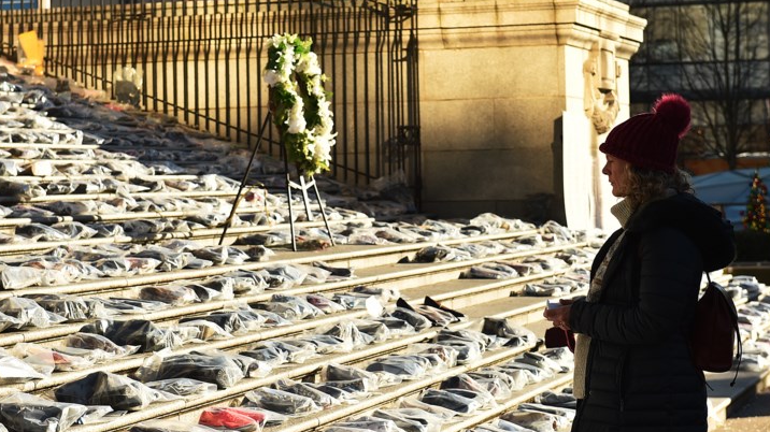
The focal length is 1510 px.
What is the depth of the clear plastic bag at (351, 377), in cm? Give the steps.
Opposite edges: (324, 371), (379, 383)
Real size ~ 30.6 cm
Size in the image = sqrt((379 - 324)**2 + (383 - 371)**2) = 56 px
Depth = focal length * real size / size in the image = 1510 * 30.6 / 56 = 825.1 cm
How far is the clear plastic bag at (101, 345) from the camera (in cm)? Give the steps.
Opposite edges: (67, 337), (137, 351)
Real size ~ 35.2 cm
Size in the image = sqrt((137 - 67)**2 + (351 - 337)**2) = 71 px
Depth = focal length * real size / size in the image = 1510 * 35.2 / 71 = 748.6 cm
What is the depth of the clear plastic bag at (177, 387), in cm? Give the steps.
Opposite edges: (147, 386), (217, 386)
Real size ~ 32.5 cm
Size in the image = 217 - 147 = 70 px
Depth = focal length * real size / size in the image = 1510 * 32.5 / 70 = 701.1 cm
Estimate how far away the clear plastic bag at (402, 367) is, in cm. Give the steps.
Opposite edges: (367, 365), (431, 368)
Real size ~ 37.3 cm
Size in the image = sqrt((431 - 367)**2 + (368 - 365)**2) = 64 px
Depth = focal length * real size / size in the image = 1510 * 37.3 / 64 = 880.0 cm
